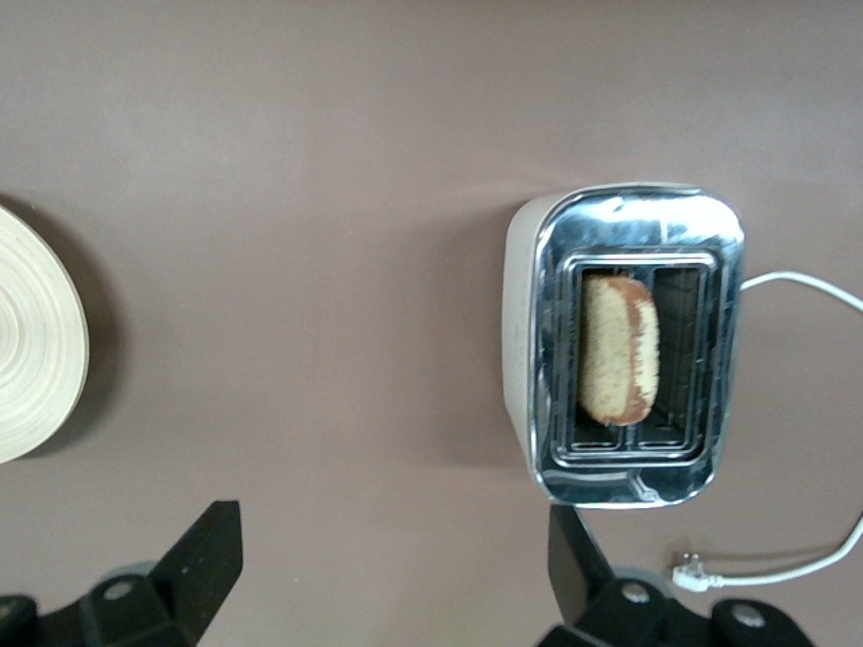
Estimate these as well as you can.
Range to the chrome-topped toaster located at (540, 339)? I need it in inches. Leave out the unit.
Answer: 15.0
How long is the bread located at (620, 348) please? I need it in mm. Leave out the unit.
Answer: 105
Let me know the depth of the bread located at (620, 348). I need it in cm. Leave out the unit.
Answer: 34.7
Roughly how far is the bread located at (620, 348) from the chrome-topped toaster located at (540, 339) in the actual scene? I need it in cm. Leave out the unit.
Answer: 5.8
